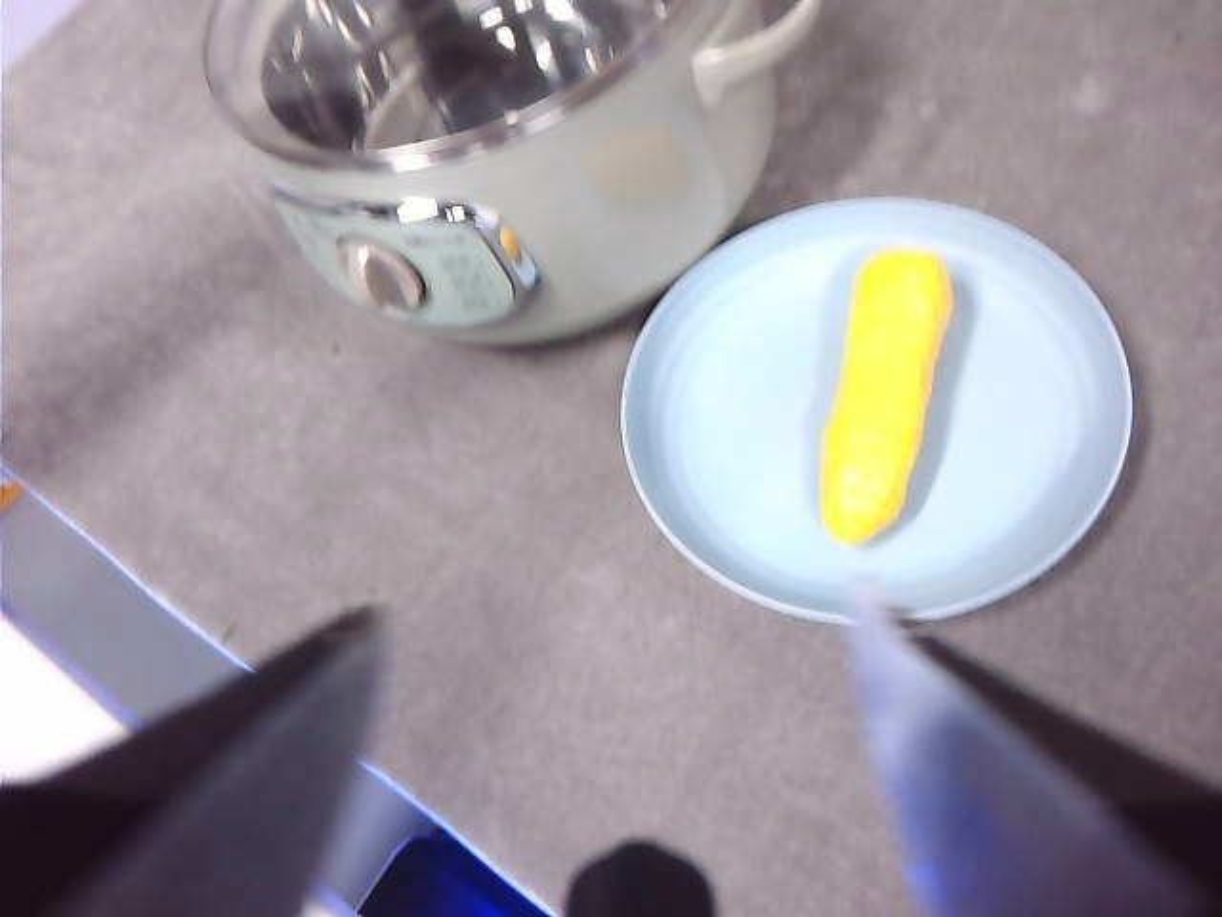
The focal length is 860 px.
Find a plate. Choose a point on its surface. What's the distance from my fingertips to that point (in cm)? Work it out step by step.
Where the fingertips would meet: at (625, 622), depth ≈ 13.4 cm
Plate: at (726, 402), depth ≈ 38.9 cm
Forward = object depth - fingertip depth = 38.9 - 13.4 = 25.5 cm
Right of the fingertips ≈ 4.5 cm
Down from the fingertips ≈ -5.0 cm
Distance = √(forward² + right² + down²) = √(25.5² + 4.5² + (-5.0)²) = 26.4 cm
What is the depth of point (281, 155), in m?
0.35
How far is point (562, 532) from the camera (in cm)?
38.2
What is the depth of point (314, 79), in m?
0.42
